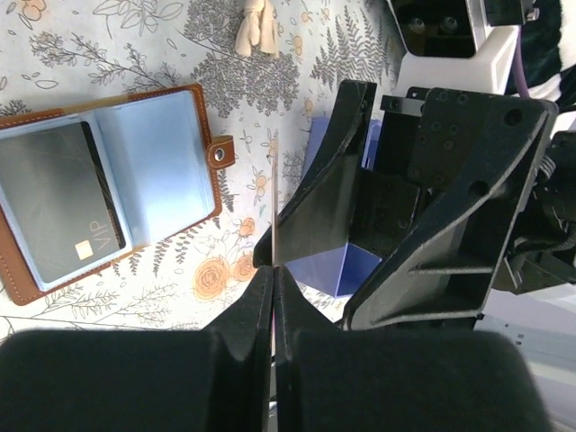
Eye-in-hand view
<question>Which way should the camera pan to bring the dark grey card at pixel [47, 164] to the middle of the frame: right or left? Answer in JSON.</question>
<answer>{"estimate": "left"}</answer>
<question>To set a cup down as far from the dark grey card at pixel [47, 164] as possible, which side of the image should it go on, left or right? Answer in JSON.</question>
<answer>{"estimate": "right"}</answer>
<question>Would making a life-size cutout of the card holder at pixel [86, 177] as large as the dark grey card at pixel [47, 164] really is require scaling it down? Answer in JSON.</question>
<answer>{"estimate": "yes"}</answer>
